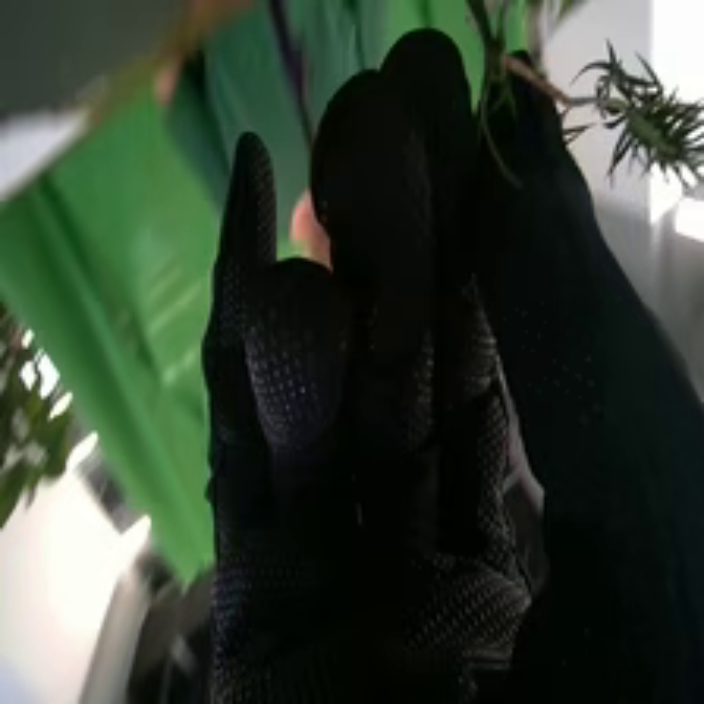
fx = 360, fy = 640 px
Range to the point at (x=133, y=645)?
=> 3.26 meters
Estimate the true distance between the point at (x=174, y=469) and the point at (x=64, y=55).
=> 1.45 meters
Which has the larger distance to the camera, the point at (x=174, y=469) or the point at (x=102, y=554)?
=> The point at (x=102, y=554)
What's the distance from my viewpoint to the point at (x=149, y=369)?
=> 1.36 meters
